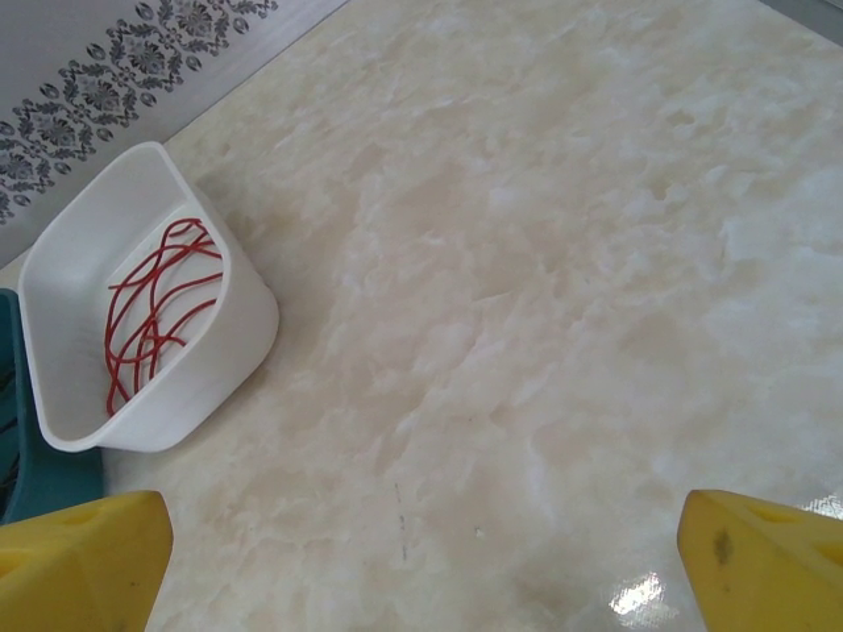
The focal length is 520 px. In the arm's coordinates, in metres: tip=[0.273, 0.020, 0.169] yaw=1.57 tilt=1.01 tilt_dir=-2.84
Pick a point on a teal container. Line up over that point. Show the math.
Teal container: pixel (54, 479)
Going straight down, the gripper lands at: (587, 562)
Offset right in the picture ≈ -0.309 m
Offset up in the picture ≈ 0.054 m
Picture right, in the arm's axes = (cos(yaw), sin(yaw)) = (cos(1.57), sin(1.57)) = (0.001, 1.000)
Picture up, in the arm's axes = (-sin(yaw), cos(yaw)) = (-1.000, 0.001)
Move = offset right · picture right + offset up · picture up = -0.309 · (0.001, 1.000) + 0.054 · (-1.000, 0.001) = (-0.054, -0.309) m
Target = tip + move = (0.273, 0.020) + (-0.054, -0.309) = (0.219, -0.289) m
Distance to move = √((-0.054)² + (-0.309)²) = 0.314 m
Lined up already (within 0.02 m)? 0.314 ≥ 0.02, so no
